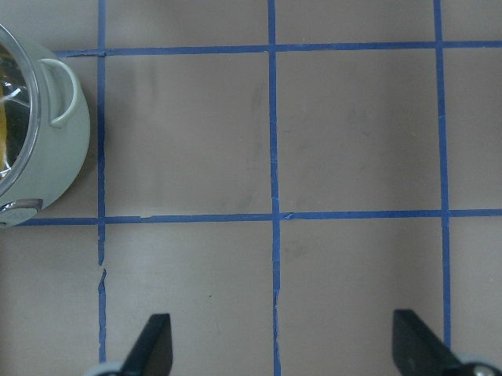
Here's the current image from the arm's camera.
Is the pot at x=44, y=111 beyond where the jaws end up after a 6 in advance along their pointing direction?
Yes
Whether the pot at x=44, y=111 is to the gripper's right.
No
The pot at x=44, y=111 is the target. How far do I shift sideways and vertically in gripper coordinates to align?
Left by 9.3 in / up by 4.6 in
